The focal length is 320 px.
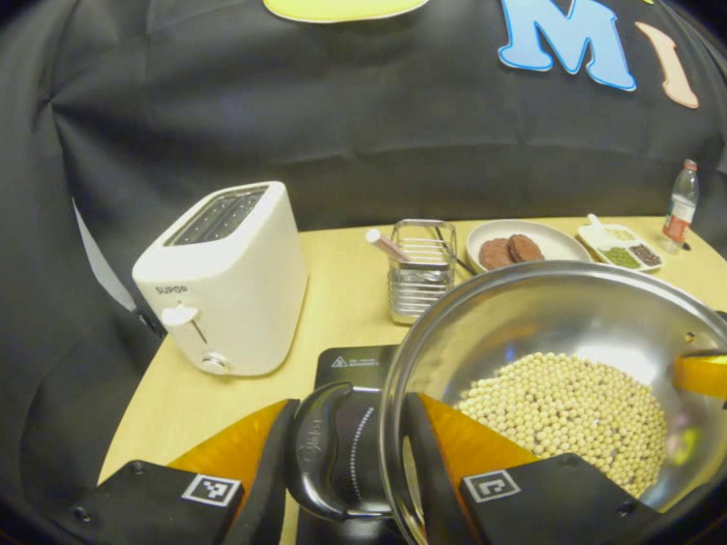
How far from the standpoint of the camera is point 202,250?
273mm

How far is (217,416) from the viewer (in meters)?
0.304

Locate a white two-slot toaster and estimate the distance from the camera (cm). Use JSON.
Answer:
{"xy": [226, 276], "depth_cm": 26.3}

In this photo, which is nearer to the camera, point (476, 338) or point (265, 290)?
point (476, 338)

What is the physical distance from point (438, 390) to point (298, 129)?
50.0 centimetres

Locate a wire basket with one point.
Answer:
(421, 267)

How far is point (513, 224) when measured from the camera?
0.537 m

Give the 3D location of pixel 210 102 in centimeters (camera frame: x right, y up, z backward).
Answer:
(-26.7, 34.2, -42.0)

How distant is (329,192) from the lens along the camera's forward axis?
56.6 cm

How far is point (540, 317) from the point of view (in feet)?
0.745

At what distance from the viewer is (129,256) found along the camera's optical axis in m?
0.626

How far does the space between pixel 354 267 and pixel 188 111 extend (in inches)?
17.79

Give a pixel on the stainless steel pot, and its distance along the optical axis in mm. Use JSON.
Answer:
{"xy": [569, 320], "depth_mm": 224}

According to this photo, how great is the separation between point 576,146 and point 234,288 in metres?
0.689

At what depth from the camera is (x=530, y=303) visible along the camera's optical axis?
0.224 metres

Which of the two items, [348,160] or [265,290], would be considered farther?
[348,160]

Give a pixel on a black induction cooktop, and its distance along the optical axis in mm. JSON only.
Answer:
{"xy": [348, 368], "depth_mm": 295}

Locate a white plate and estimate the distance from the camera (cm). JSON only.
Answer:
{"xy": [563, 246], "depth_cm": 48.9}

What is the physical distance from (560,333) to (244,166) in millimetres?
565

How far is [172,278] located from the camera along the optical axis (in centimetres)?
24.9

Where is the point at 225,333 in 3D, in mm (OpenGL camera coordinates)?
(-144, -73, -295)

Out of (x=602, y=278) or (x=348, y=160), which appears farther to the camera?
(x=348, y=160)

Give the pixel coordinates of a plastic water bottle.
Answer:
[681, 204]
